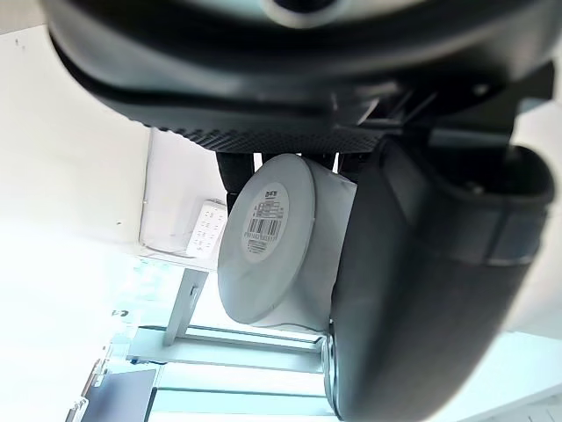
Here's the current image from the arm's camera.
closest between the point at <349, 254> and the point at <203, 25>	the point at <203, 25>
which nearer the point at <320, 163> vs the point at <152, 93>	the point at <152, 93>
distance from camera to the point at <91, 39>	0.04 m
